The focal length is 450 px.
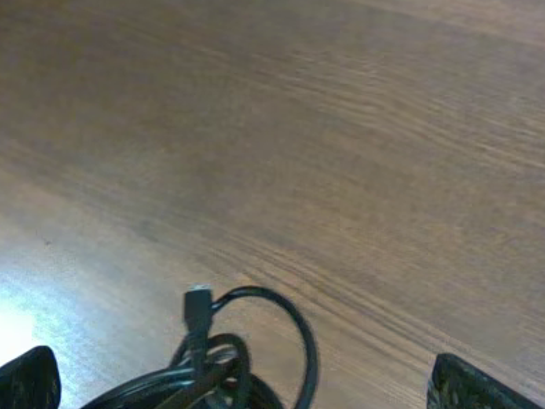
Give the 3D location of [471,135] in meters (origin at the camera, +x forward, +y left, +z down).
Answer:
(0.367, -0.159, -0.055)

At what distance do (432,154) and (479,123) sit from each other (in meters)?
0.044

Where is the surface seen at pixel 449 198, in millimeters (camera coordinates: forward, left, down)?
(360, -139, -4)

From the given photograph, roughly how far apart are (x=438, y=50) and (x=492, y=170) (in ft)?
0.371

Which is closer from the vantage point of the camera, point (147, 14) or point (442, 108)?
point (442, 108)

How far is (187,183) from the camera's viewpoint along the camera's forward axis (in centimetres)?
41.7

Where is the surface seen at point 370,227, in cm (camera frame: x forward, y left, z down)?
(37.0, -8.0, 1.9)

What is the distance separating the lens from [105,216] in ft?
1.411

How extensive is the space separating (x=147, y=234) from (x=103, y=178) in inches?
3.13

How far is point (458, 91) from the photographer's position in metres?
0.377

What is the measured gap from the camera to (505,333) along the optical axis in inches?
13.03

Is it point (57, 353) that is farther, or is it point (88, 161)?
point (88, 161)

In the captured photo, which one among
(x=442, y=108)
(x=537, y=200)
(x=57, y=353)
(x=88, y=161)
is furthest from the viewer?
(x=88, y=161)

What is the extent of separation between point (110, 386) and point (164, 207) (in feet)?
0.554

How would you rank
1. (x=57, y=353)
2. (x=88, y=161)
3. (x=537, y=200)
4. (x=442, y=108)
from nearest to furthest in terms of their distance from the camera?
(x=537, y=200), (x=442, y=108), (x=57, y=353), (x=88, y=161)

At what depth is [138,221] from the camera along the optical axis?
0.420m

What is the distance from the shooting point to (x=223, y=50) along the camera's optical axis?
0.439 meters

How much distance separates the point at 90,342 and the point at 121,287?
0.194 feet

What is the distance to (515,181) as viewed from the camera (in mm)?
352

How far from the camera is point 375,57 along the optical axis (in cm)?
40.0

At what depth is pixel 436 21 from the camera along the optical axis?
394 millimetres

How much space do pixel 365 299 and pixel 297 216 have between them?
87mm

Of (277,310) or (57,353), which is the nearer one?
(277,310)
